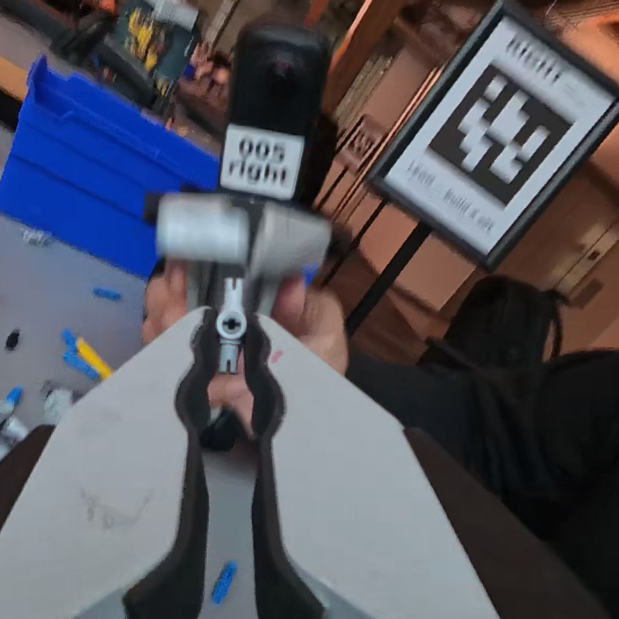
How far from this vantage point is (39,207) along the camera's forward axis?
1.425 feet

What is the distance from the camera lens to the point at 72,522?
0.231 feet

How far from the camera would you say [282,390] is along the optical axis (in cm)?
10.2

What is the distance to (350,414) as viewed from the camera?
0.098 meters

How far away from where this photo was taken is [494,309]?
4.160 feet

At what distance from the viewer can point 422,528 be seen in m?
0.077

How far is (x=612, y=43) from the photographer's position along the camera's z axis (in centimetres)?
528.5

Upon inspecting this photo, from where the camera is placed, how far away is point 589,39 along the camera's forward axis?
523.2 cm

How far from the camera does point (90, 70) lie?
2.990ft
